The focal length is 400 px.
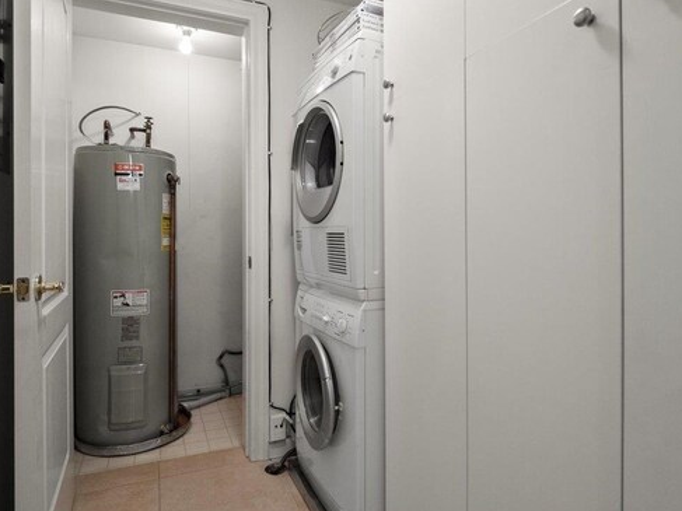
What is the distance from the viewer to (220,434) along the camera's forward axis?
233cm

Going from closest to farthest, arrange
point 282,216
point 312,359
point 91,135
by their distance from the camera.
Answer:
point 312,359
point 282,216
point 91,135

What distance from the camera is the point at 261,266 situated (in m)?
2.02

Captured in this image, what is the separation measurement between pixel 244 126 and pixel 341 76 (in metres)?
0.83

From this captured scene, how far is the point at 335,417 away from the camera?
1.46 meters

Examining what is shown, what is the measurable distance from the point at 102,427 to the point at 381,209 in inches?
75.3

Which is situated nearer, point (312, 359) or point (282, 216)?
point (312, 359)

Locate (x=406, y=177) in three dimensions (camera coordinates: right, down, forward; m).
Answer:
(0.20, -0.24, 1.19)

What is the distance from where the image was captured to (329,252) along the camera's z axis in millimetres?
1533

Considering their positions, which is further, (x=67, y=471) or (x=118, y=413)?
(x=118, y=413)

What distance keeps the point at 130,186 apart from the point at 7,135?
2.55ft

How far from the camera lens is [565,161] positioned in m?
0.72

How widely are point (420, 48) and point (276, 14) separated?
50.4 inches

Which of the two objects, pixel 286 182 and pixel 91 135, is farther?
pixel 91 135

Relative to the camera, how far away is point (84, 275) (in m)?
2.09

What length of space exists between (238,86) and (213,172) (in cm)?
70

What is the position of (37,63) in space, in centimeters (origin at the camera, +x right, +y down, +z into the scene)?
(-80, -51, 102)

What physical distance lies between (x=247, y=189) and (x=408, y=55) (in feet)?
3.77

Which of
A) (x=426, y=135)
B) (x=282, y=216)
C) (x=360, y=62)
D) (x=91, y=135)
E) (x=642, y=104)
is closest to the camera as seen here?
(x=642, y=104)

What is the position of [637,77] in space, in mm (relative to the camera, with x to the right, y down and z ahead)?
(460, -276, 603)

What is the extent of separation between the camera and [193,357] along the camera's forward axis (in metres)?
2.87

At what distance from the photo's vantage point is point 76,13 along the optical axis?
232 centimetres

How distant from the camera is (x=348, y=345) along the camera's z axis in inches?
55.2
